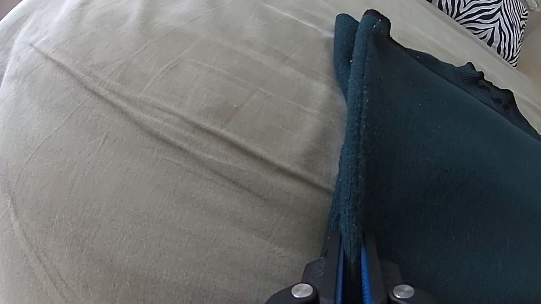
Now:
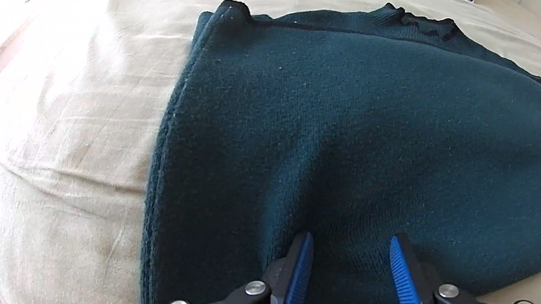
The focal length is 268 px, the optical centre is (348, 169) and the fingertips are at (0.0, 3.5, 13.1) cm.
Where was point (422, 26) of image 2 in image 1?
[491, 92]
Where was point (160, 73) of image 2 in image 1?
[307, 62]
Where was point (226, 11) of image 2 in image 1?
[377, 23]
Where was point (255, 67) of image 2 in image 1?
[404, 98]
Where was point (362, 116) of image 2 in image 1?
[478, 169]
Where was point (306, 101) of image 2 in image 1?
[443, 144]
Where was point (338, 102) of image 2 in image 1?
[466, 155]
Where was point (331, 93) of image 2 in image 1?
[457, 142]
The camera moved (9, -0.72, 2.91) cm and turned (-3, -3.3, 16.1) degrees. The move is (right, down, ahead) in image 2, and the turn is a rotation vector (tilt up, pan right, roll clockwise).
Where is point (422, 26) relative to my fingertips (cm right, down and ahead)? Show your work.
Match in image 1: (491, 92)
Lens distortion: too large to triangulate
Estimated depth ≈ 28.0 cm
Right of the camera ≈ 8.8 cm
Down from the camera ≈ -17.1 cm
From the fingertips = (right, down, depth) − fingertips = (8.8, -17.1, 28.0) − (0.0, 3.5, 13.1) = (8.8, -20.6, 14.9) cm
Is that point where the fingertips would close? no
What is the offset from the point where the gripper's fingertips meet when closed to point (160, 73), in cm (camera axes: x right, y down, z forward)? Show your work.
Match in image 1: (307, 62)
Lens distortion: too large to triangulate
Estimated depth ≈ 14.2 cm
Right of the camera ≈ -12.9 cm
Down from the camera ≈ -6.6 cm
From the fingertips = (right, down, depth) − fingertips = (-12.9, -6.6, 14.2) − (0.0, 3.5, 13.1) = (-12.9, -10.1, 1.1) cm
Is that point where the fingertips would close? no
